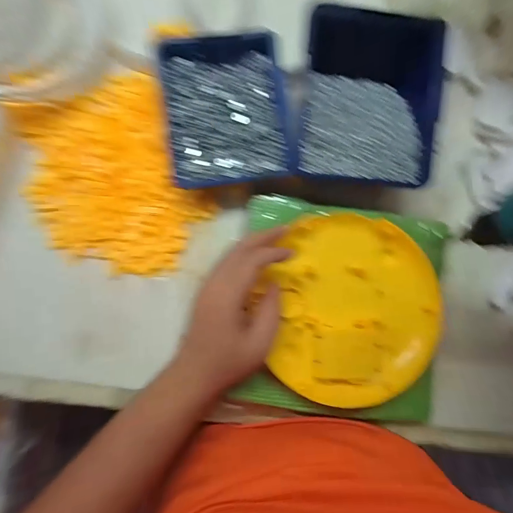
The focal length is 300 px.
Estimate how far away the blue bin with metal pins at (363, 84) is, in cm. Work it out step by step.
Edges: (381, 11), (361, 180)
Physical span ≈ 17.6 cm
Span in pixels = √((381 - 361)² + (180 - 11)²) = 170 px
Depth = focal length × physical span / span in pixels = 300 × 17.6 / 170 = 31.1 cm
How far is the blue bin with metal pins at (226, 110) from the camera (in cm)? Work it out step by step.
Edges: (215, 35), (237, 183)
Physical span ≈ 15.2 cm
Span in pixels = √((237 - 215)² + (183 - 35)²) = 150 px
Depth = focal length × physical span / span in pixels = 300 × 15.2 / 150 = 30.4 cm
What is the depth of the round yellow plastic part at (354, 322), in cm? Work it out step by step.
Edges: (353, 211), (353, 409)
Physical span ≈ 19.8 cm
Span in pixels = 409 - 211 = 198 px
Depth = focal length × physical span / span in pixels = 300 × 19.8 / 198 = 30.0 cm
